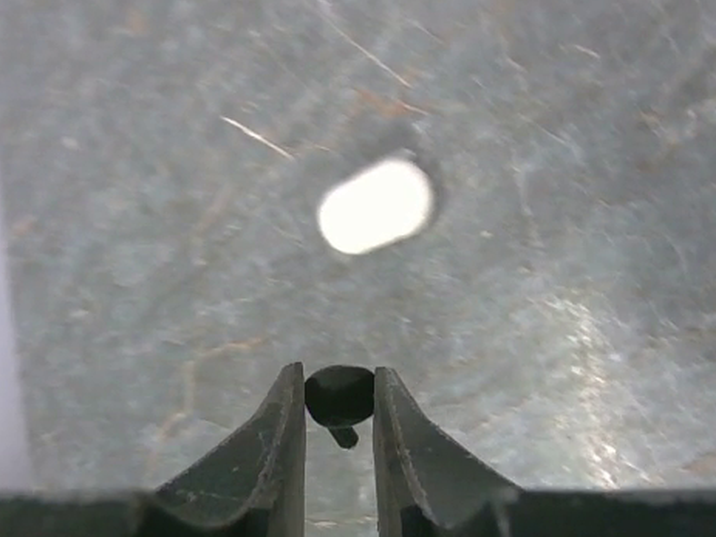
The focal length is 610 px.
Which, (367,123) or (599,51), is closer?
(599,51)

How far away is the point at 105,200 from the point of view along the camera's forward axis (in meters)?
0.499

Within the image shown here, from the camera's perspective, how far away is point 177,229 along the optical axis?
17.48 inches

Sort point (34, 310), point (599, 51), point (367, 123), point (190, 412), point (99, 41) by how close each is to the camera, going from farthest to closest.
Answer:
point (34, 310), point (99, 41), point (190, 412), point (367, 123), point (599, 51)

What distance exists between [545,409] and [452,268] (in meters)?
0.083

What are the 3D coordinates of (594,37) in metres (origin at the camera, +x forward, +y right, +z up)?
(0.271, 0.104, 0.101)

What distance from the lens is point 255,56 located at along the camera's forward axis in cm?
39.4

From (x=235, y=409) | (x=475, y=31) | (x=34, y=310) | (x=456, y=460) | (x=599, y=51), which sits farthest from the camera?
(x=34, y=310)

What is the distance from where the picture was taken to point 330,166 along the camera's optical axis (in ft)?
1.176

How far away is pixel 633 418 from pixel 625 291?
0.182 ft

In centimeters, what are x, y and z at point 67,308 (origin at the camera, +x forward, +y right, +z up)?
(53.8, -26.2, -3.6)

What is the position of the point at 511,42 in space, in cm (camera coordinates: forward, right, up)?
(29.3, 7.3, 10.7)

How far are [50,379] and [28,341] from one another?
52 mm

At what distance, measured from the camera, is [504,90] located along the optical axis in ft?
0.969

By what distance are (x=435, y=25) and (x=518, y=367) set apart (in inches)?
7.04

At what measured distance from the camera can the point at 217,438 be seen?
0.421 m

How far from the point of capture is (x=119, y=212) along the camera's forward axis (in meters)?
0.487

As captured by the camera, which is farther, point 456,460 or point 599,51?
point 599,51

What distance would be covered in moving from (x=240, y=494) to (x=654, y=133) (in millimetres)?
244

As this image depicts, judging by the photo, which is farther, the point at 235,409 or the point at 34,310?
the point at 34,310

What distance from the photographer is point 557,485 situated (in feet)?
0.917

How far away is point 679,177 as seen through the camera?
0.250 meters

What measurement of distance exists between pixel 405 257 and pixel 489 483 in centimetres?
25.2
